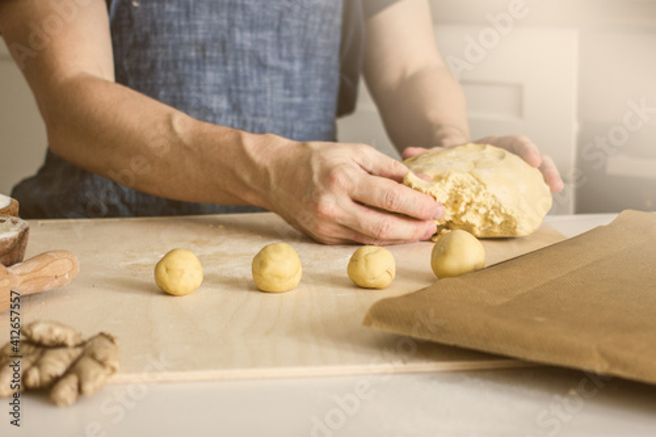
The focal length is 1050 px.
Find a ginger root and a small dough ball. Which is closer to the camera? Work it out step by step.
Ginger root: pixel (88, 370), depth ≈ 74.7 cm
Small dough ball: pixel (457, 255), depth ≈ 94.4 cm
Comparison: 74.7 < 94.4
Closer to the camera: ginger root
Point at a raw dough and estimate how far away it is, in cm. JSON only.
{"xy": [483, 189], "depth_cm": 107.7}
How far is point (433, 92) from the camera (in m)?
1.419
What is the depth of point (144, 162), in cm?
114.7
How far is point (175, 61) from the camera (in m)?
1.316
